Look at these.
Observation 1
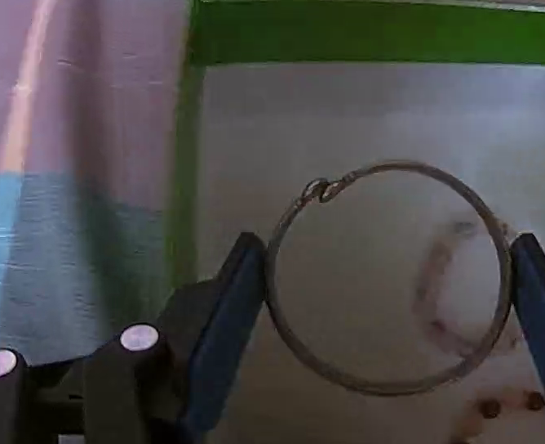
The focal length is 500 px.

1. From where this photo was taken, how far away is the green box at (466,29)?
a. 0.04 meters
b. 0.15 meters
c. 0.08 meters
b.
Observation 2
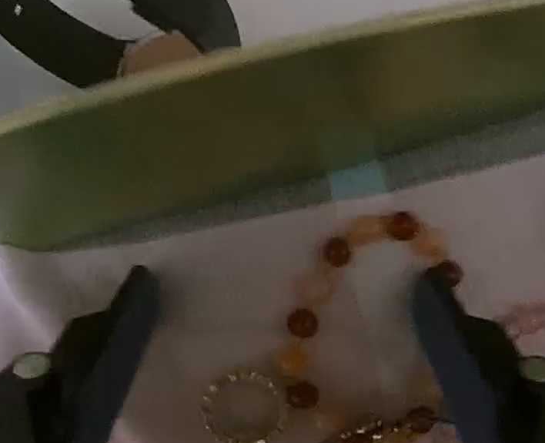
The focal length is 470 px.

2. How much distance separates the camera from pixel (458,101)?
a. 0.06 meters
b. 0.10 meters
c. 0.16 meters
b.
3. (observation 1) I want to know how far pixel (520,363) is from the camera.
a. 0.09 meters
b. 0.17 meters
b.
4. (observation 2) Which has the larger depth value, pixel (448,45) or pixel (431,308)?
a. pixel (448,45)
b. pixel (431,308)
b.
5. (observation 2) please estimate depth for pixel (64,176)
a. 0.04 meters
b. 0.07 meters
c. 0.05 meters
b.
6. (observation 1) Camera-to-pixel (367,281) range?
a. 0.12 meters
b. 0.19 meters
b.
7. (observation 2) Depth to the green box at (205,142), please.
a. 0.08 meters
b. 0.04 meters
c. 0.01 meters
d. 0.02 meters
a.
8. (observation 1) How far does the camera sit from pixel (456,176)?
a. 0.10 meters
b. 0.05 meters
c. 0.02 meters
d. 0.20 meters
d.
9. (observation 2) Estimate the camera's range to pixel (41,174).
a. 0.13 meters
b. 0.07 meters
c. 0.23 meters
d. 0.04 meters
b.
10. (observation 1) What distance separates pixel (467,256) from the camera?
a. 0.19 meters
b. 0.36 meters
a.
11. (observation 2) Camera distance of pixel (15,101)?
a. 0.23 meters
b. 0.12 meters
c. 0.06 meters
b.
